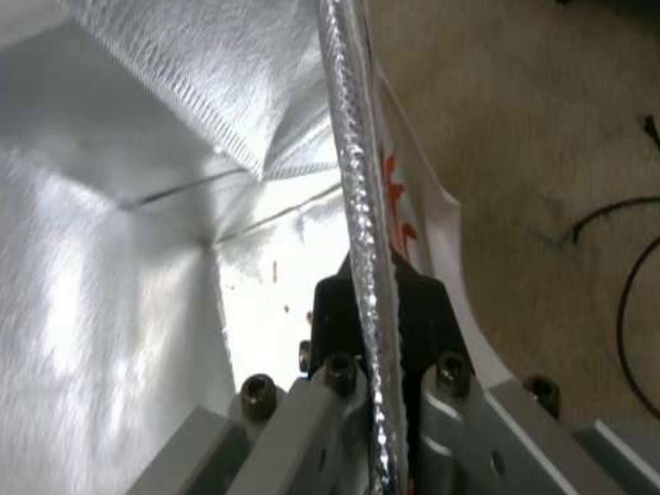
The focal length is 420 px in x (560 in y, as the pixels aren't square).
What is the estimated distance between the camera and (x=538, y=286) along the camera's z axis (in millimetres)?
584

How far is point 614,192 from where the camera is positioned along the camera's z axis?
0.63 meters

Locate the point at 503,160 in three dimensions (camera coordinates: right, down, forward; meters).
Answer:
(0.294, -0.111, 0.699)

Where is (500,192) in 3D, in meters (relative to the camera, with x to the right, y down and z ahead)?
(0.277, -0.067, 0.670)

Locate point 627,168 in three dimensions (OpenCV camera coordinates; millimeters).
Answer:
(470, -93, 645)

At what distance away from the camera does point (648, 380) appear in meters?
0.50

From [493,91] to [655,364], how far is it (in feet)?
1.43

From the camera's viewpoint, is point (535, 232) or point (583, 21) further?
point (583, 21)

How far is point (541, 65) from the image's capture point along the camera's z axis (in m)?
0.78

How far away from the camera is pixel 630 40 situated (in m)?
0.76

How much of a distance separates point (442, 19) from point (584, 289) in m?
0.53

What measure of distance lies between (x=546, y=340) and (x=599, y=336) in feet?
0.22

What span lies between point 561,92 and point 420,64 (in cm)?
26.4

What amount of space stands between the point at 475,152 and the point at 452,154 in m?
0.04

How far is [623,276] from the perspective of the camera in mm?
567

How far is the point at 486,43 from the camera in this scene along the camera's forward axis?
832mm

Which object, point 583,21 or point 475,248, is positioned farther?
point 583,21

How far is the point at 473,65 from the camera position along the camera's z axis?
2.667 ft

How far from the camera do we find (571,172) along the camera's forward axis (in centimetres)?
66.2

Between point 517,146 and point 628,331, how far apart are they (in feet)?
0.93
